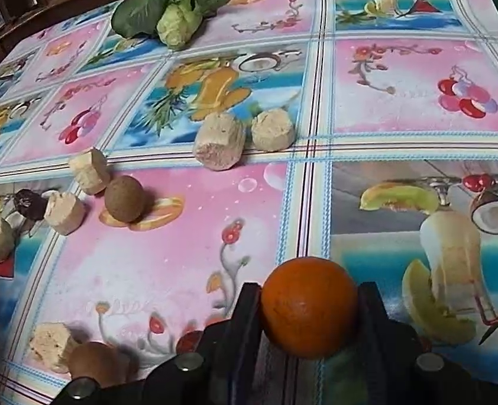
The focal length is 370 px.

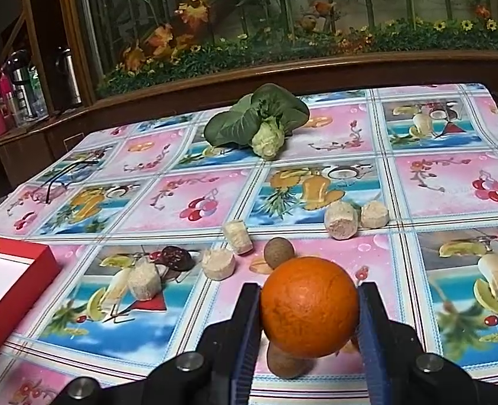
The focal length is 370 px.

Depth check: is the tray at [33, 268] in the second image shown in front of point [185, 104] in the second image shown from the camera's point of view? Yes
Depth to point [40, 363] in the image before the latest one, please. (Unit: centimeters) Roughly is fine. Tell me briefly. That's 14 cm.
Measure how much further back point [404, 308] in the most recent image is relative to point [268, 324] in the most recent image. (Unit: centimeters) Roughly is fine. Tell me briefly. The gap is 10 cm.
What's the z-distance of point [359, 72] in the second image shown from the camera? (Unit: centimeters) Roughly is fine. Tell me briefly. 115 cm, roughly.
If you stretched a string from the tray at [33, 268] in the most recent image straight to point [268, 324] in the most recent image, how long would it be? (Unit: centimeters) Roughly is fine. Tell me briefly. It's about 28 cm.
